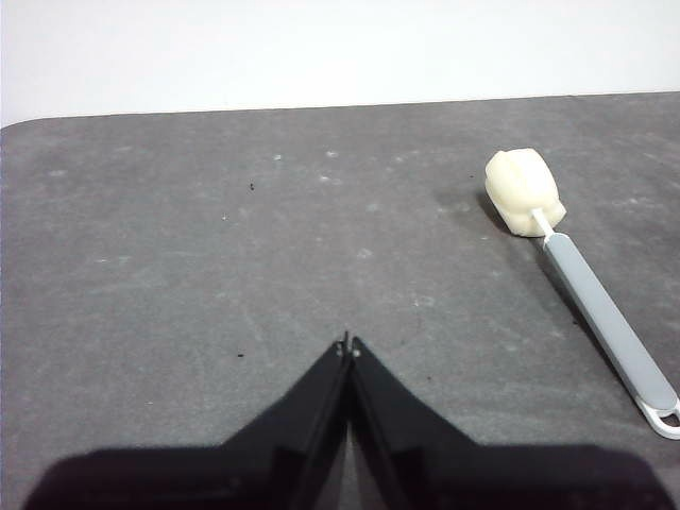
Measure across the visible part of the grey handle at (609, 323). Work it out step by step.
Physical size ≈ 1.9 cm
Endpoints: (595, 333), (621, 315)
Size in the image = sqrt((621 - 595)^2 + (333 - 315)^2) = 32 px
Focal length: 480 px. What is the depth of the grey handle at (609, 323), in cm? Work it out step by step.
Depth = focal length * physical size / size in the image = 480 * 1.9 / 32 = 28.5 cm
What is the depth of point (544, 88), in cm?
77.8
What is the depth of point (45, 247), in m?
0.406
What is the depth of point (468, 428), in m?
0.251
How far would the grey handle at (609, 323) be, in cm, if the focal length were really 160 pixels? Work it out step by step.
Depth = focal length * physical size / size in the image = 160 * 1.9 / 32 = 9.5 cm
